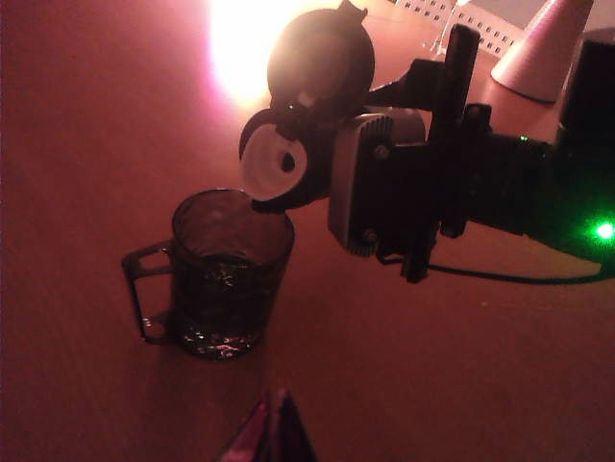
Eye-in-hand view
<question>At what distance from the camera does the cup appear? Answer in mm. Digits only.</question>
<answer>321</answer>
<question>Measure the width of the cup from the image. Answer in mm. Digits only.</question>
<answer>88</answer>
